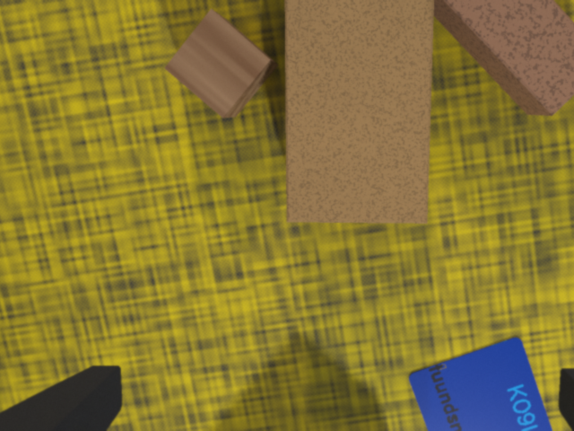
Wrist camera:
What two moves in the plane normal to the approach direction would put the TCP in line with the box at column 525, row 48? In centimeters, please. Roughly is fine.
Right by 7 centimeters / up by 9 centimeters.
Does the box at column 358, row 109 lie closer than 6 centimeters to the tips of the claw? True or false?
False.
Left or right: where is the cube at column 221, row 65 relative to the jaws?
Left.
You're trying to reach the point at column 294, row 188. Move left or right?
Left.
Does the hand's line of travel pass the point at column 519, row 318 at a distance of 4 centimeters or less? True or false?
False.
Report the distance the cube at column 221, row 65 lies ahead of the fingertips along the gripper's heading. In centimeters, please. Roughly is fine.
10 centimeters.
